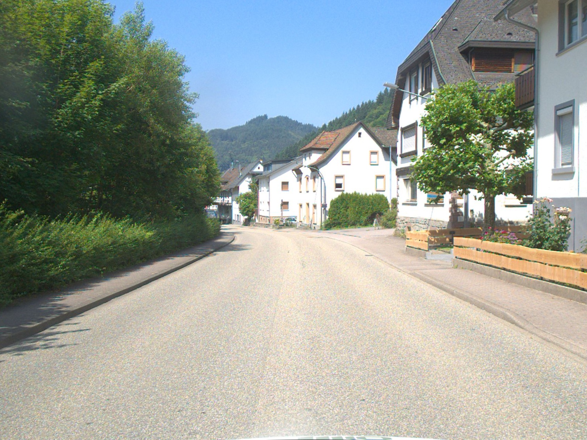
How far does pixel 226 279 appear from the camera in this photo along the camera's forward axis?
15351 mm

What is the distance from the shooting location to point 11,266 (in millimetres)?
10628

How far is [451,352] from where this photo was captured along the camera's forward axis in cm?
691

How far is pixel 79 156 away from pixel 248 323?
12909 millimetres

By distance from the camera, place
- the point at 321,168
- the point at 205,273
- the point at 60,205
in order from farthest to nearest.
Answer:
1. the point at 321,168
2. the point at 60,205
3. the point at 205,273

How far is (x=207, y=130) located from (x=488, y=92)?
43.1 m

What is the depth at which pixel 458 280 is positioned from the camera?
45.1 ft

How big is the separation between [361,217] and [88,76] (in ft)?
145

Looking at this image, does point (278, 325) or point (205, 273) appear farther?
point (205, 273)

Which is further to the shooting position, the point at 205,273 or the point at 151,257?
the point at 151,257

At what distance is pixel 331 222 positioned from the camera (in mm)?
63301

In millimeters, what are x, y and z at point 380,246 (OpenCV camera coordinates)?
(4383, 1278, 29738)

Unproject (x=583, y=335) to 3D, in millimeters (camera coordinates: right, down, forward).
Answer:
(3816, 1449, 7692)

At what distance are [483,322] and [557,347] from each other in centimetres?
181

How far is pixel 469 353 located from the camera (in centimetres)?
682

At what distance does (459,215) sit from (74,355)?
2237cm

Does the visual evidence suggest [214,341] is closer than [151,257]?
Yes

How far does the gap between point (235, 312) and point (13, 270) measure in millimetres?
3983

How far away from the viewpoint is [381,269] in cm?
1831

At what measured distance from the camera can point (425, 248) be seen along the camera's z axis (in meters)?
21.4

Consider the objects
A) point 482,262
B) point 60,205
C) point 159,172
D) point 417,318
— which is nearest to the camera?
point 417,318

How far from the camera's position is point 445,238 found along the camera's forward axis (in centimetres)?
2500

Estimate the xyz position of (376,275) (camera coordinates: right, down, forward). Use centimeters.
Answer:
(232, 146, 1639)
